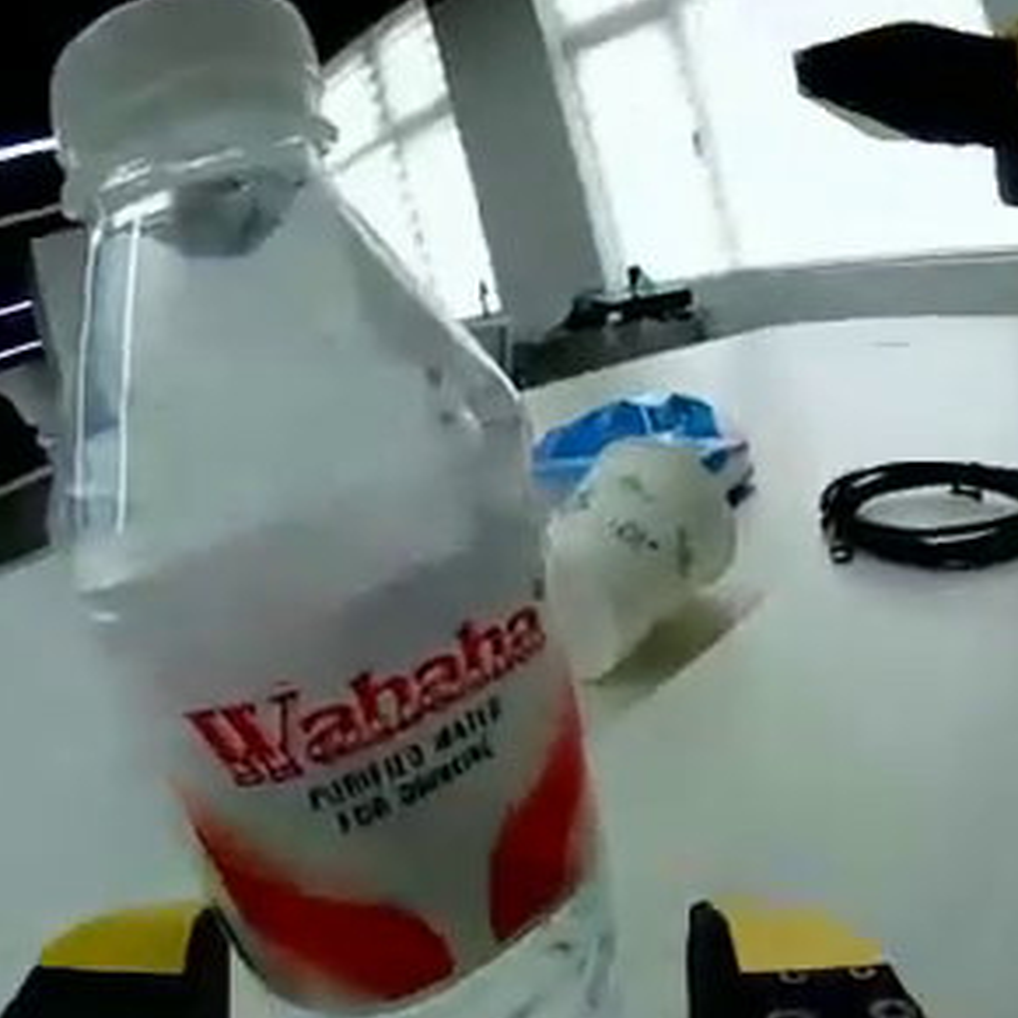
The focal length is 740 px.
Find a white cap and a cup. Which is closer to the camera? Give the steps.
White cap: at (190, 71), depth ≈ 5.9 cm
Cup: at (641, 536), depth ≈ 26.3 cm
Compare the depths: 5.9 < 26.3
Answer: white cap
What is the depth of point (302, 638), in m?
0.063
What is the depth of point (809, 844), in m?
0.166
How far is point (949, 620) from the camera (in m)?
0.246
